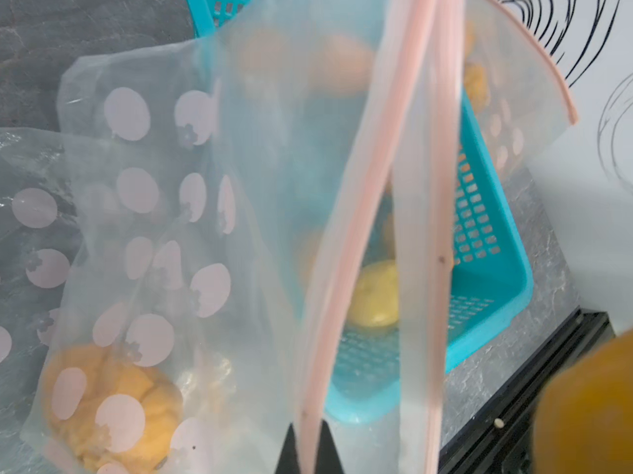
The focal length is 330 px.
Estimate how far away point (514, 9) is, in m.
0.590
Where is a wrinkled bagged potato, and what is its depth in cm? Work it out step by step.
Position in the image: (113, 411)
Edges: (43, 383), (170, 441)
Apparent size = √((170 − 43)² + (441 − 383)²) = 140 px
Physical size ≈ 8.7 cm
Distance from the camera = focal length × physical size ÷ apparent size = 330 × 8.7 ÷ 140 = 20.5 cm
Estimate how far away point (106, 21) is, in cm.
28.5
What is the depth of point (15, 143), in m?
0.233
